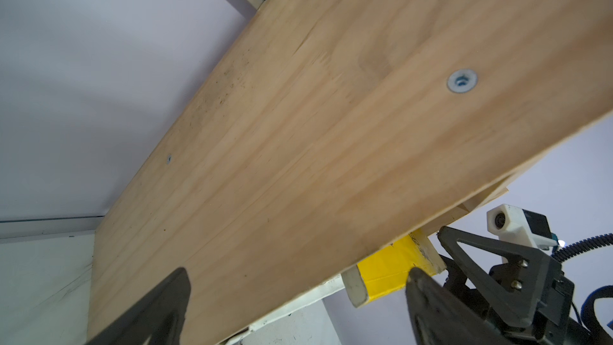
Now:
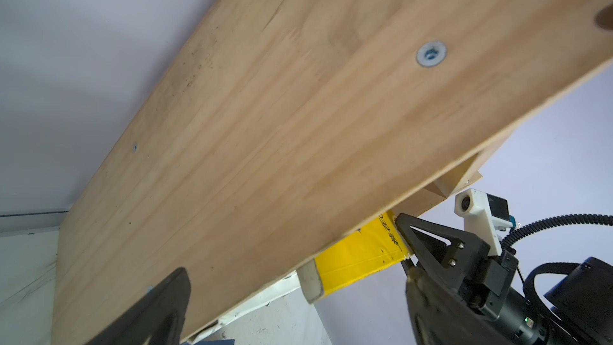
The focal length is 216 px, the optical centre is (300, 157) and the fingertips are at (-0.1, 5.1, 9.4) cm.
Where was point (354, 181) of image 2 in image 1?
[387, 198]
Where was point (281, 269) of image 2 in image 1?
[315, 280]
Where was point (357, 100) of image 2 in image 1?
[388, 122]
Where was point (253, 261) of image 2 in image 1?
[286, 272]
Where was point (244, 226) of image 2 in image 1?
[276, 238]
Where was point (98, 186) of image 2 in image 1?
[135, 194]
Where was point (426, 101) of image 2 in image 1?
[458, 125]
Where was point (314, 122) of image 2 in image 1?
[345, 141]
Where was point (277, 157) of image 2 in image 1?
[309, 174]
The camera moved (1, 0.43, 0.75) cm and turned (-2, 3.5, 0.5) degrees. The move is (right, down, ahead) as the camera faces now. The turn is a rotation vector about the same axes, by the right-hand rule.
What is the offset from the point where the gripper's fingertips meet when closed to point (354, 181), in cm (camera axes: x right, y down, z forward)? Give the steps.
In image 1: (387, 198)
Lens distortion: small
Without the rotation = (387, 198) rotated by (2, -3.5, -0.5) degrees = (372, 189)
Parallax in x = 372 - 354 = 18 px
Pixels from centre = 372 - 300 = 72 px
Depth = (focal length * move right - pixels from centre * move ahead) / parallax = (216 * 1 - 72 * 0.75) / 18 = (216 - 54) / 18 = 162 / 18 = 9.0 cm
Right of the camera = (x - centre x) * depth / focal length = (354 - 300) * 9.0 / 216 = 2.2 cm
Down from the camera = (y - centre y) * depth / focal length = (181 - 157) * 9.0 / 216 = 1.0 cm
From the fingertips = (right, down, depth) - fingertips = (2.2, 1.0, 9.0) - (-0.1, 5.1, 9.4) = (2.3, -4.1, -0.4) cm
Between the fingers? no
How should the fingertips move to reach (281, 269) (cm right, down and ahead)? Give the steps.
In image 1: (315, 280)
Lens distortion: small
Without the rotation = (315, 280) rotated by (2, -3.5, -0.5) degrees = (303, 270)
Parallax in x = 303 - 281 = 22 px
Pixels from centre = 303 - 300 = 3 px
Depth = (focal length * move right - pixels from centre * move ahead) / parallax = (216 * 1 - 3 * 0.75) / 22 = (216 - 2.25) / 22 = 213.75 / 22 = 9.7 cm
Right of the camera ≈ -0.8 cm
Down from the camera ≈ 4.7 cm
From the fingertips = (right, down, depth) - fingertips = (-0.8, 4.7, 9.7) - (-0.1, 5.1, 9.4) = (-0.7, -0.4, 0.3) cm
Between the fingers? yes
